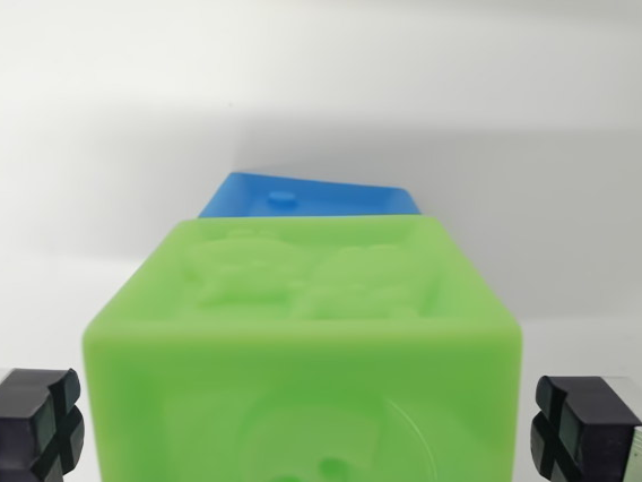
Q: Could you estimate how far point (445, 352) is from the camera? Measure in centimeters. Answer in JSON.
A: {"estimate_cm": 7.2}
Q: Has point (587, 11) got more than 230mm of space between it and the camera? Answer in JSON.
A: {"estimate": false}
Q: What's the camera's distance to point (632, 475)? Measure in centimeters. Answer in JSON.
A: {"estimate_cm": 8.9}
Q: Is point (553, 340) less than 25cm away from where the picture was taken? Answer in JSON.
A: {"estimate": true}
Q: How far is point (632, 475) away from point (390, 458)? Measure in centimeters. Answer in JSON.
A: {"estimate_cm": 4.1}
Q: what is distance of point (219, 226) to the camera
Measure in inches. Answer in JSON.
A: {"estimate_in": 4.0}
